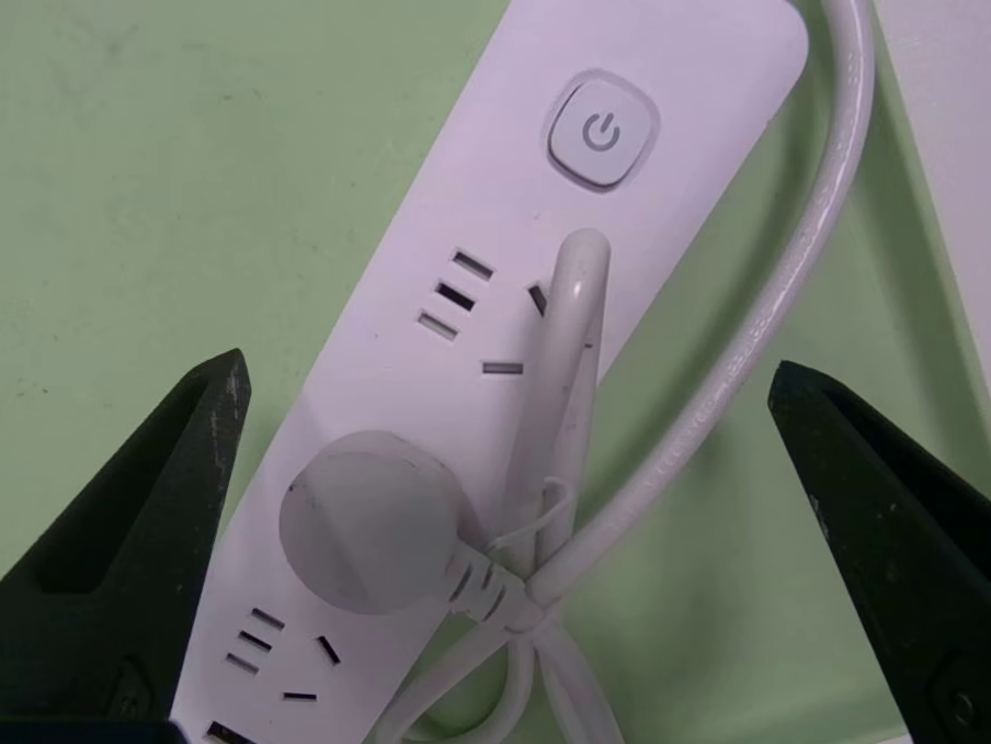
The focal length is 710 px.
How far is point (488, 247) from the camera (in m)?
0.126
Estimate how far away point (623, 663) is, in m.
0.178
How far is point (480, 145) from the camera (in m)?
0.122
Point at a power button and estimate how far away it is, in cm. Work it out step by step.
Location: (601, 130)
Edge pixels: (574, 174), (628, 88)
Size in the image = √((628 − 574)² + (174 − 88)²) = 102 px
Real size ≈ 1.6 cm
Distance from the camera = focal length × real size / size in the image = 710 × 1.6 / 102 = 11.1 cm
